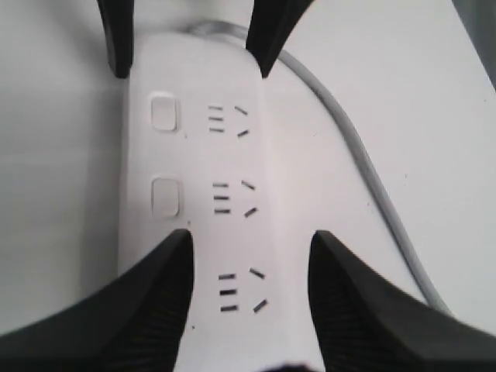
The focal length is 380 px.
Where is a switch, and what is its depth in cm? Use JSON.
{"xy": [164, 189], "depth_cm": 16.8}
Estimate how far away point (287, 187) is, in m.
0.23
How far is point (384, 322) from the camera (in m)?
0.07
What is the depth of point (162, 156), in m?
0.17
